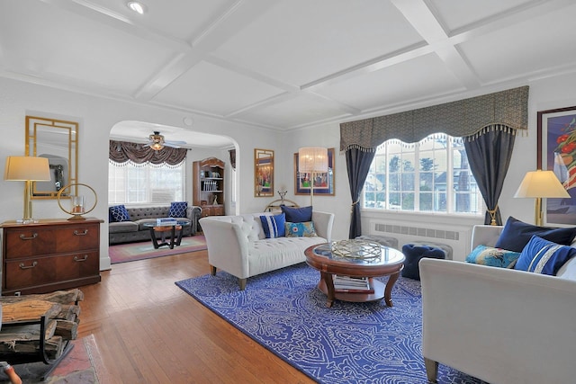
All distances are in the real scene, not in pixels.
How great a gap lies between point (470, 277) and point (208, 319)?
215cm

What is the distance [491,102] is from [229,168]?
687 cm

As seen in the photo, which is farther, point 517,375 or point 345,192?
point 345,192

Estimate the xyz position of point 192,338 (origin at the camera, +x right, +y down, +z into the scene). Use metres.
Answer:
(-0.77, 1.19, 2.21)

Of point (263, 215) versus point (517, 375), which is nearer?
point (517, 375)

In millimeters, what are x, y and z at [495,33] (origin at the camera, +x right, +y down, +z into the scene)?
(1847, -1410, 2438)

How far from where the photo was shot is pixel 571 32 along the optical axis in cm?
243

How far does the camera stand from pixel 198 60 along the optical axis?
9.62 feet

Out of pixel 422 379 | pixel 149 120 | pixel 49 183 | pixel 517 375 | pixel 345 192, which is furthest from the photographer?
pixel 345 192

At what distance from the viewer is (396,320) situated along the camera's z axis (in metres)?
2.47

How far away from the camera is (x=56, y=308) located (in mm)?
1934

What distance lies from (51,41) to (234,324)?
3.15 m

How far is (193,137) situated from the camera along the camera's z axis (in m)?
7.12

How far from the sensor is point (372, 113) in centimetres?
489

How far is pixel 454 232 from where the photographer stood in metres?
3.98

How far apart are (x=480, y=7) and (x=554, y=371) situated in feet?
7.84

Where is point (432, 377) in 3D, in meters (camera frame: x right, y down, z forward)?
(0.89, 1.14, 1.69)

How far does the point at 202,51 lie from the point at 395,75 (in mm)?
2275

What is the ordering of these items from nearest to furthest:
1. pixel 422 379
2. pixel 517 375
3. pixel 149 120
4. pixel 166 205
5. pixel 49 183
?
pixel 517 375 → pixel 422 379 → pixel 49 183 → pixel 149 120 → pixel 166 205

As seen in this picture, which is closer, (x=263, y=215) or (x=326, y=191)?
(x=263, y=215)

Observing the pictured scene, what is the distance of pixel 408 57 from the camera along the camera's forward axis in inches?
111

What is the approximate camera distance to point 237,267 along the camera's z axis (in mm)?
3221

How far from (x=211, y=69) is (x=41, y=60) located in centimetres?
180
